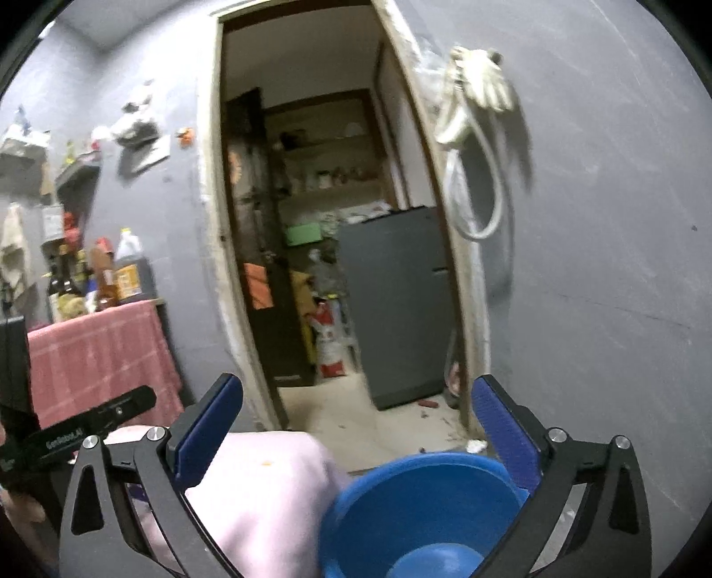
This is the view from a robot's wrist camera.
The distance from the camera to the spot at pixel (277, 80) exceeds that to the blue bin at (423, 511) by 110.4 centimetres.
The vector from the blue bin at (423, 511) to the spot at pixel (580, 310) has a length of 51.0 centimetres.
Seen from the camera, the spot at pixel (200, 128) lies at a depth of 65.9 centimetres.
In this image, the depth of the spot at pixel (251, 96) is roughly 139.8 centimetres.
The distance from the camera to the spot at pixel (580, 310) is 43.8 centimetres.
